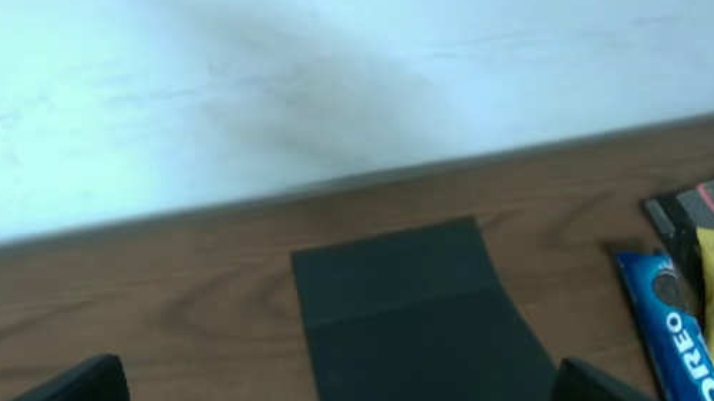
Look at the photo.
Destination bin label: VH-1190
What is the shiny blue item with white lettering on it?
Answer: An Oreo packet.
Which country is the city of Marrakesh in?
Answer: Marrakesh is in Morocco.
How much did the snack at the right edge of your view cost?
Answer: Can't tell from the photo.
Taking depth into account, what's the distance between pixel <593, 140> and the pale wall @ <302, 76>? Measure in inches. Tell me briefly.
Answer: Around 14.9 inches.
Out of pixel <536, 71> and pixel <588, 108>, which is closer in? Tell me briefly.
Answer: Pixel <536, 71> is closer.
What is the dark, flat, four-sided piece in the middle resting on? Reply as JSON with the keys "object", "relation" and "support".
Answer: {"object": "dark flat piece", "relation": "on", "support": "brown wood-grain surface"}
the pale wall @ <302, 76> further from lens than pixel <461, 229>
Answer: Nope.
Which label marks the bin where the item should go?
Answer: The item should go in the bin labelled VH-1190.
